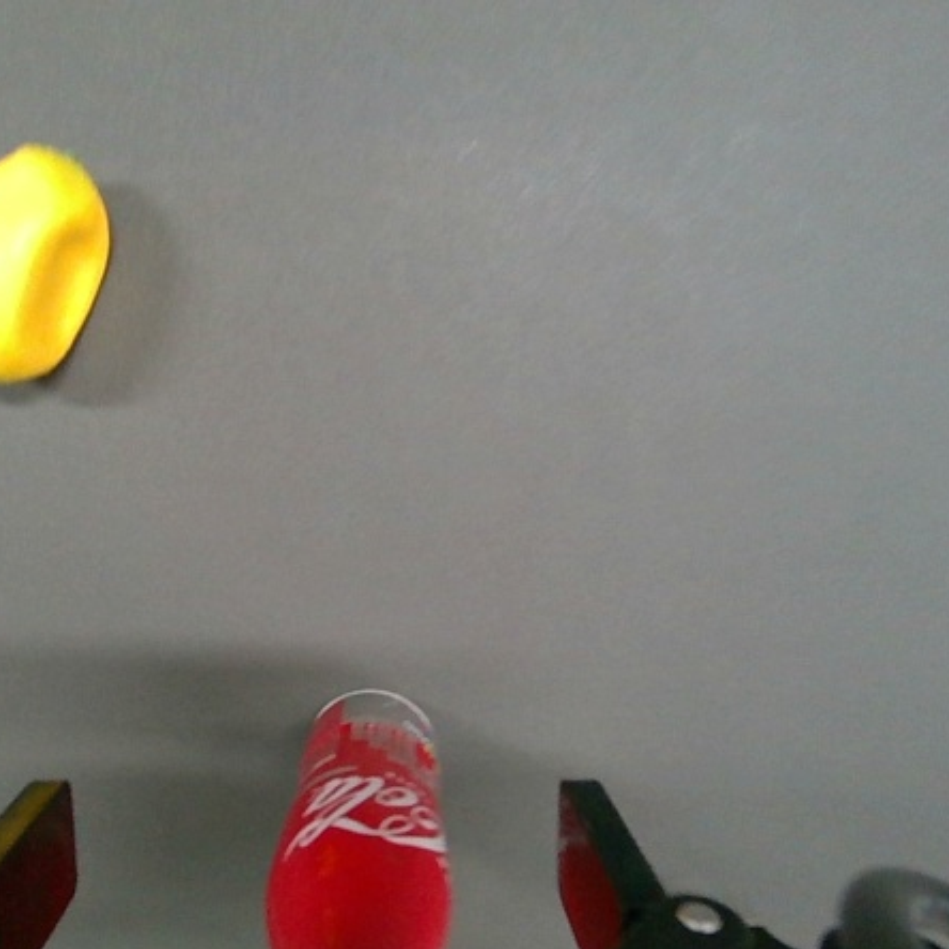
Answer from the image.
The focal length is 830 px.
### How much must you move, and which ways, to put your fingers on the bottle?
right by 1.0 cm, down by 4.2 cm, forward by 3.7 cm

